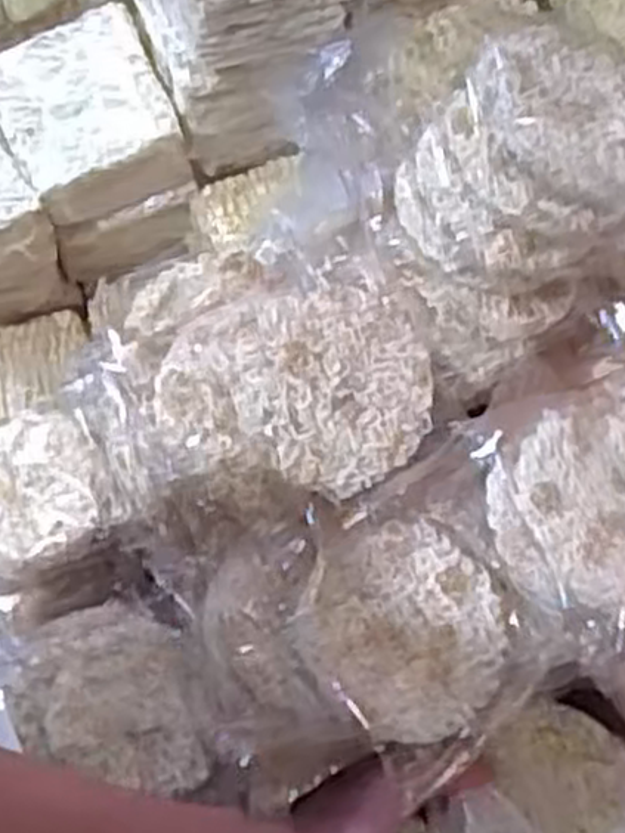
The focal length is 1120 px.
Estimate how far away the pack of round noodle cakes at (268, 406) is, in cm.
64.8
